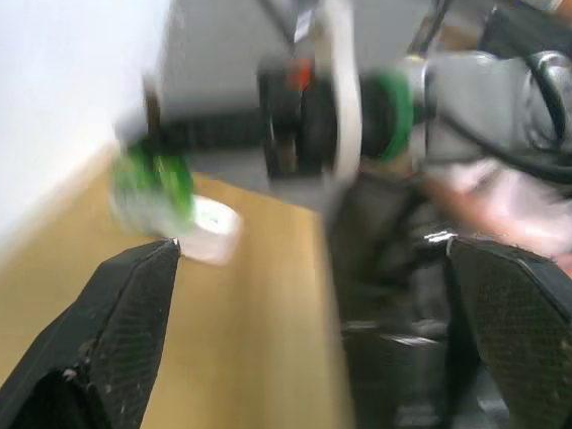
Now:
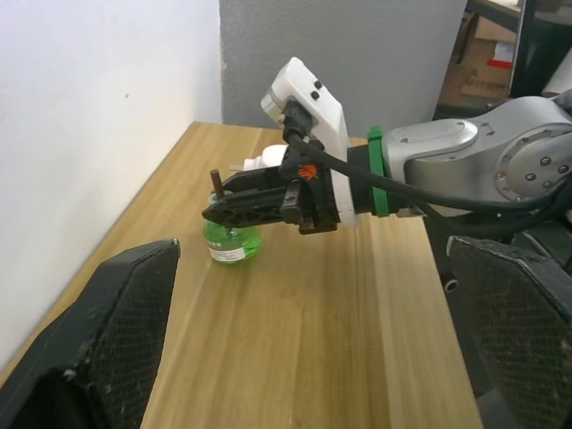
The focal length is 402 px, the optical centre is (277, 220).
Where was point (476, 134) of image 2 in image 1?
moved
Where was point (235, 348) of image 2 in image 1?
hidden
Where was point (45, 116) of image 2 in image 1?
out of view
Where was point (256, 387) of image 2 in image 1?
out of view
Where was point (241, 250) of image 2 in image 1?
hidden
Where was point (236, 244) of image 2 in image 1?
hidden
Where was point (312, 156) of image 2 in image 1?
moved
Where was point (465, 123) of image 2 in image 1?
moved
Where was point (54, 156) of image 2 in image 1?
out of view
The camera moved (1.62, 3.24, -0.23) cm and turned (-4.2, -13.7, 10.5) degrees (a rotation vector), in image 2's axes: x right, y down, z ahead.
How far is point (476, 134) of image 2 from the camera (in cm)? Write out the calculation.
Same point in image 1: it moved, so can't triangulate
Estimated depth: about 23.3 cm
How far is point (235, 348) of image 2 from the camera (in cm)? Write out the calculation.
Same point in image 1: hidden, so can't triangulate
Estimated depth: about 27.2 cm
